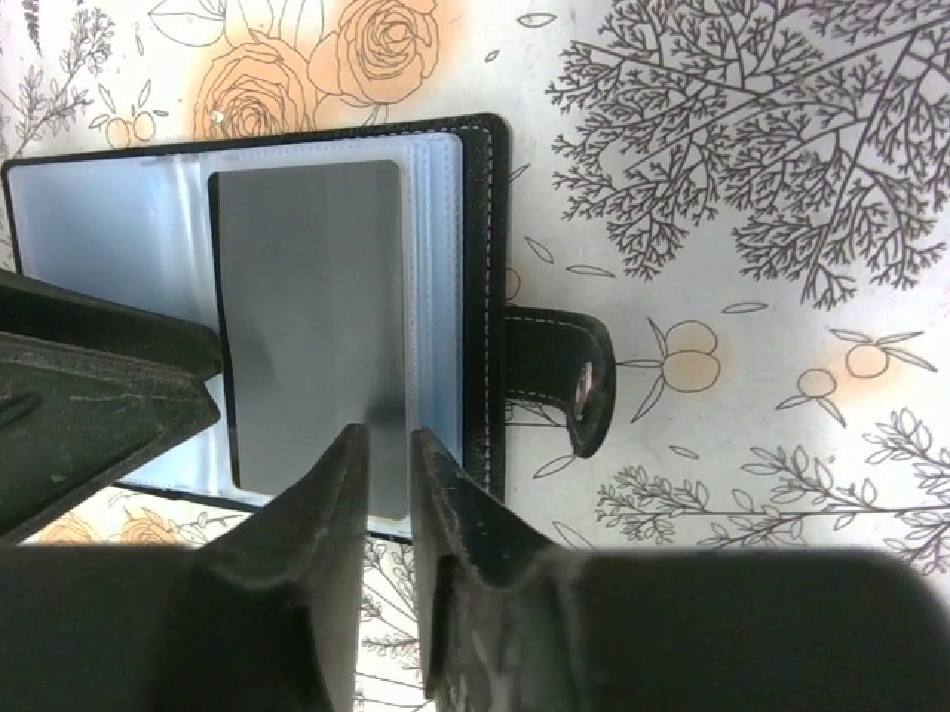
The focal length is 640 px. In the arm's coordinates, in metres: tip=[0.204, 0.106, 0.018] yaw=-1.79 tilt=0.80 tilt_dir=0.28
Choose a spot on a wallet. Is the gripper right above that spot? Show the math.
Wallet: pixel (313, 241)
Spot straight below the gripper: (400, 434)
Error right in the image ≈ -0.023 m
Error up in the image ≈ 0.046 m
Image right, in the arm's axes = (cos(yaw), sin(yaw)) = (cos(-1.79), sin(-1.79)) = (-0.217, -0.976)
Image up, in the arm's axes = (-sin(yaw), cos(yaw)) = (0.976, -0.217)
Move = error right × image right + error up × image up = -0.023 × (-0.217, -0.976) + 0.046 × (0.976, -0.217) = (0.050, 0.012) m
Target = tip + move = (0.204, 0.106) + (0.050, 0.012) = (0.254, 0.118) m
Length of the move = √(0.050² + 0.012²) = 0.051 m
Lined up (within 0.02 m)? 0.051 ≥ 0.02, so no
